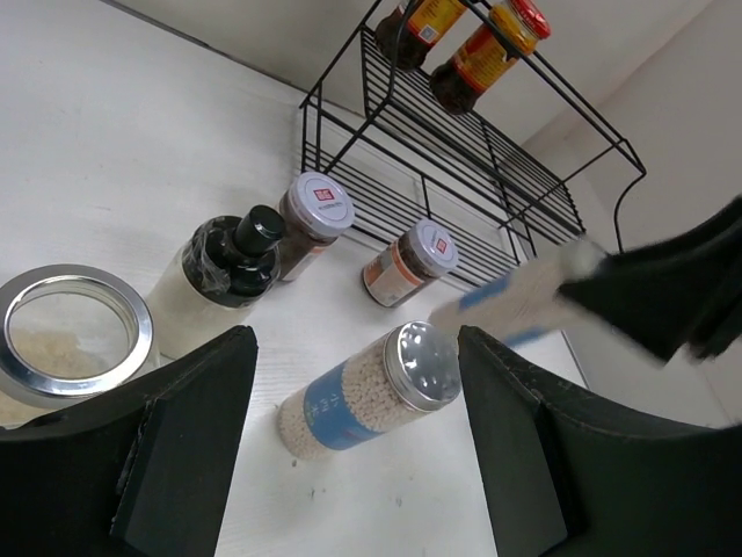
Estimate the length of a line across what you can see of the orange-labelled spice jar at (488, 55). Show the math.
Physical size ≈ 5.3 cm
Opposite edges: (471, 37), (504, 71)
Size in pixels = sqrt((504 - 471)^2 + (71 - 37)^2) = 47 px
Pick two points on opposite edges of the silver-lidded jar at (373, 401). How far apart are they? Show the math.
Physical size ≈ 5.5 cm
Opposite edges: (351, 356), (388, 431)
Size in pixels = sqrt((388 - 351)^2 + (431 - 356)^2) = 84 px
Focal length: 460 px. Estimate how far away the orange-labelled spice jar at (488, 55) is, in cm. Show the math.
Depth = focal length * physical size / size in pixels = 460 * 5.3 / 47 = 51.9 cm
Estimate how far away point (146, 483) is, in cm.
7.7
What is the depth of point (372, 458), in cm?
40.3
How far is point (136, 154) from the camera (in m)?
0.403
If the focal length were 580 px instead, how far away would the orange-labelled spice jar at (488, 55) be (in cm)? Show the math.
Depth = focal length * physical size / size in pixels = 580 * 5.3 / 47 = 65.4 cm
